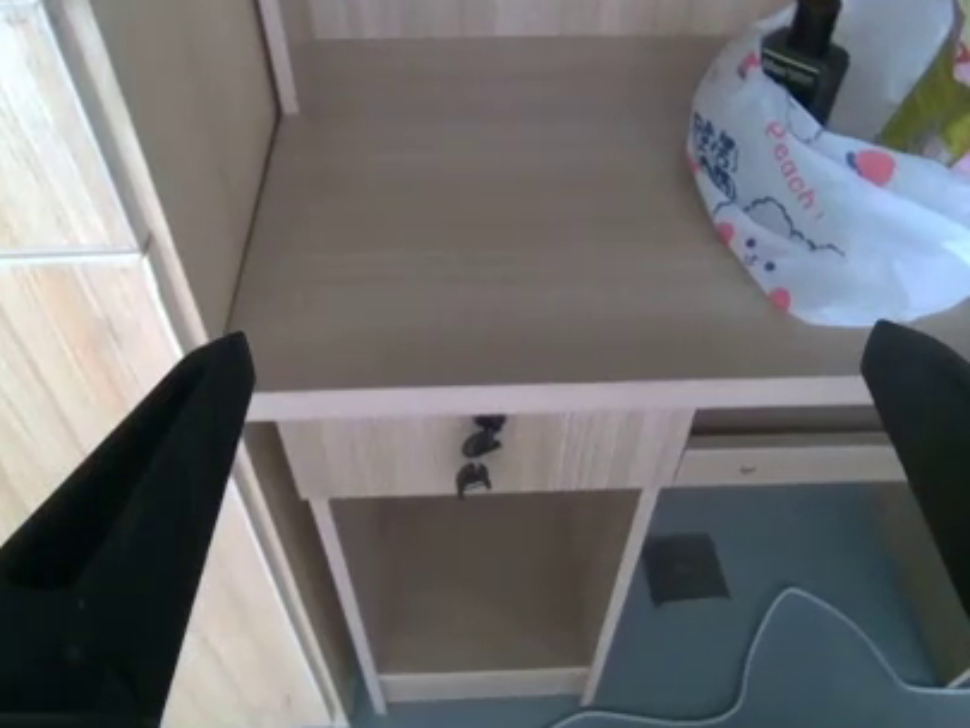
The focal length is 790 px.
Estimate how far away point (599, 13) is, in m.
0.722
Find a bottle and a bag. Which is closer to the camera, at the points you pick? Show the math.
Bottle: at (803, 58), depth ≈ 55.6 cm
Bag: at (873, 238), depth ≈ 47.4 cm
Depths: 47.4 < 55.6
Closer: bag
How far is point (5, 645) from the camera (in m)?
0.075
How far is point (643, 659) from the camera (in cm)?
102.9
